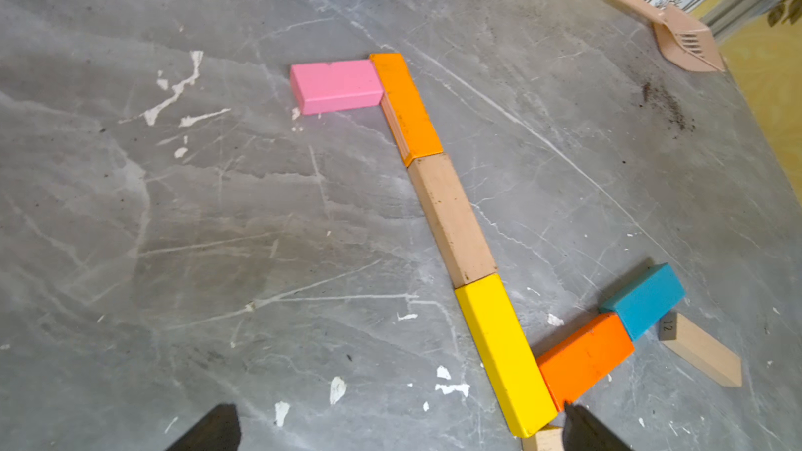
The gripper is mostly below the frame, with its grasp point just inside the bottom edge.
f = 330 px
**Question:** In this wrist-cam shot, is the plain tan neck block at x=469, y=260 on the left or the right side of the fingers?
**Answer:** right

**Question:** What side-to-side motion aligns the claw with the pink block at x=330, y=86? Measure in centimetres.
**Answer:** left 4.4

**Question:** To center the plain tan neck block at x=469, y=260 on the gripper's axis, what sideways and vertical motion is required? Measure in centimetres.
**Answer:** right 5.0; down 2.6

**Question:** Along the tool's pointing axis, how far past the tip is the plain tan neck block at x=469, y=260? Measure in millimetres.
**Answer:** 129

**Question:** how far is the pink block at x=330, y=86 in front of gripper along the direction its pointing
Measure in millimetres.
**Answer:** 185

